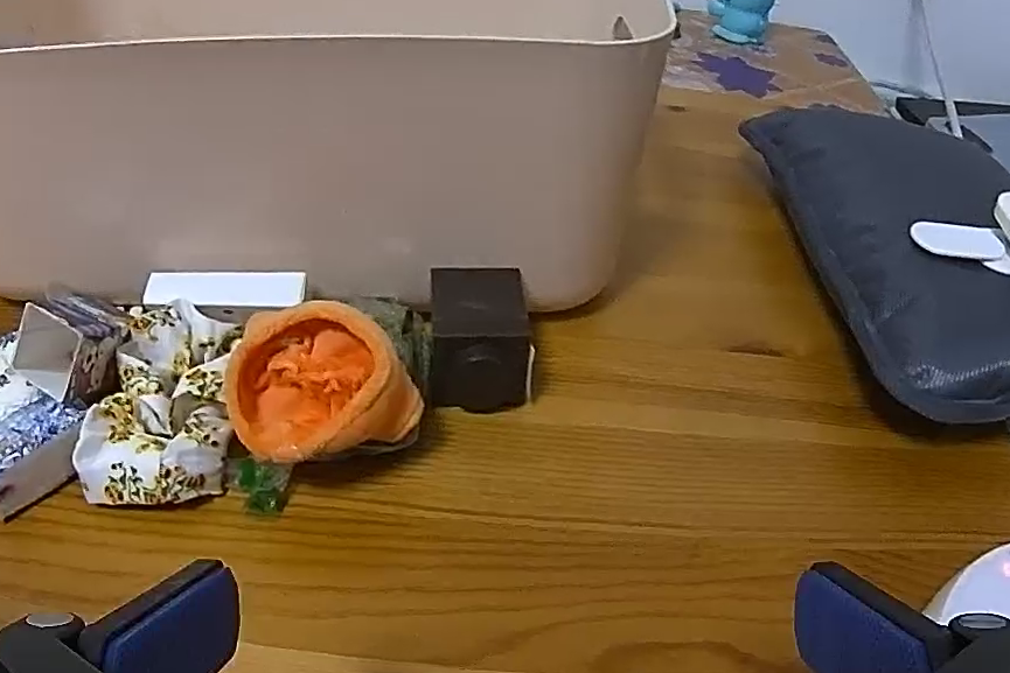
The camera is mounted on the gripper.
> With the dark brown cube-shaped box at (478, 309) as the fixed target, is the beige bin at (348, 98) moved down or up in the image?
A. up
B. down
B.
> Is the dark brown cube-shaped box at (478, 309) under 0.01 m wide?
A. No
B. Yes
A.
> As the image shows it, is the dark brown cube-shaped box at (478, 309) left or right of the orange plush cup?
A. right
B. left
A.
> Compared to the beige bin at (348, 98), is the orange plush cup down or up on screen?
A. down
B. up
A.
